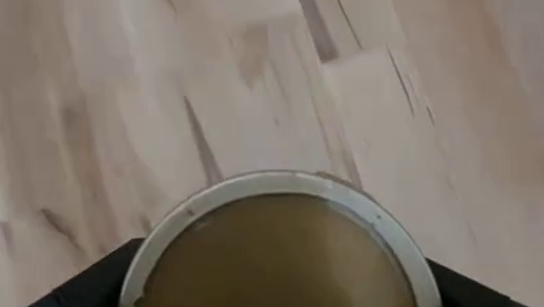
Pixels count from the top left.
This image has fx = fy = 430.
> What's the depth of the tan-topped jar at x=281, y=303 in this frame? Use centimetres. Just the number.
7.0
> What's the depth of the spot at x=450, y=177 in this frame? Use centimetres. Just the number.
21.2
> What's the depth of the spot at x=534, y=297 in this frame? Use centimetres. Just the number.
20.3
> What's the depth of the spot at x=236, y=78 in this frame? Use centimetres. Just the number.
21.7
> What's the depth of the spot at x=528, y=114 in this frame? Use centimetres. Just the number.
22.0
